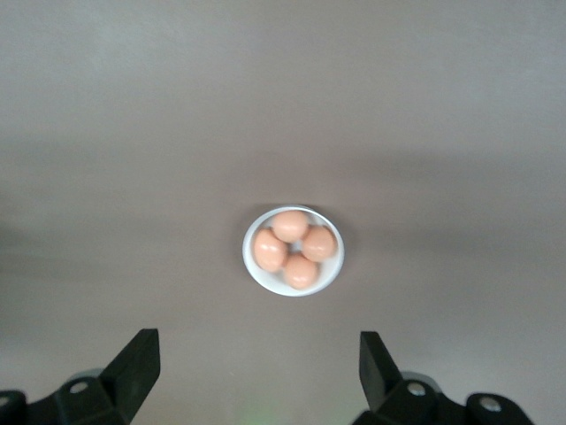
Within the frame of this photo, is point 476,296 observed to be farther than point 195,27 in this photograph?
Yes

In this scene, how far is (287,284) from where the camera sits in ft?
1.45

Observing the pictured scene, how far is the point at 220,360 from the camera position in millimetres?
534

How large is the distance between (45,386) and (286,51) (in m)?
0.64

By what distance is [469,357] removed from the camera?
0.52 m

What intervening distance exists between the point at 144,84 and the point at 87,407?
1.237 ft

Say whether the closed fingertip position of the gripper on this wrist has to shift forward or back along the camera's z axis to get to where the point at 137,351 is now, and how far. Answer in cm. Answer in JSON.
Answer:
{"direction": "back", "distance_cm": 3.6}

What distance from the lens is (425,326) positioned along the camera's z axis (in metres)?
0.50

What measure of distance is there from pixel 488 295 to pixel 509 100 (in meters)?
0.26

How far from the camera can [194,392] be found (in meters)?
0.56

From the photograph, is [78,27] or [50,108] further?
[50,108]

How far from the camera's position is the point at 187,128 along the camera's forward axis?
1.348ft

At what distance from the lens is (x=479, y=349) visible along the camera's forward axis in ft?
1.69

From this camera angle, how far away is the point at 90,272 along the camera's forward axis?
482mm

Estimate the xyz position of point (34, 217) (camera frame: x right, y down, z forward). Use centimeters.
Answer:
(-33.8, 0.5, 45.5)

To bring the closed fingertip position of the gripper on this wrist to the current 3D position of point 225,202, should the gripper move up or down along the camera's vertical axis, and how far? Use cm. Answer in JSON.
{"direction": "up", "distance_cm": 7.5}

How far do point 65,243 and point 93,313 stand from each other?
11.6 cm

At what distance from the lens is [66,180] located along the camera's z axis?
17.18 inches

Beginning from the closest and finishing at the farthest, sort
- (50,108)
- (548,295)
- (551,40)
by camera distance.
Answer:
(551,40) → (50,108) → (548,295)

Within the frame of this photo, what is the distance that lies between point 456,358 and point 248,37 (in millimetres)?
536

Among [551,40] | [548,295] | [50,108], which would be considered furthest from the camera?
[548,295]

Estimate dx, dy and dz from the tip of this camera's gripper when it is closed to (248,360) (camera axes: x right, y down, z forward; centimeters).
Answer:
(-4.7, 16.9, 36.9)

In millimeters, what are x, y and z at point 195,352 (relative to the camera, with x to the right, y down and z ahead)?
(-140, 216, 529)

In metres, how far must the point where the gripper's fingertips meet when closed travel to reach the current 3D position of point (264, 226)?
0.27

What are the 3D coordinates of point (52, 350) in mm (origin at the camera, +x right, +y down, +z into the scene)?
(-365, 214, 531)

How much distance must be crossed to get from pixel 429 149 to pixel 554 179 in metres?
0.17

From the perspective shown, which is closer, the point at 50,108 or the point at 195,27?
the point at 195,27
